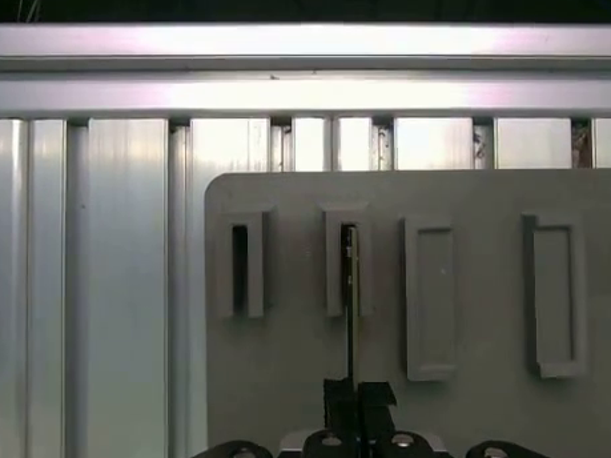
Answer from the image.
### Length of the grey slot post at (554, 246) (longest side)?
Around 5.8 cm

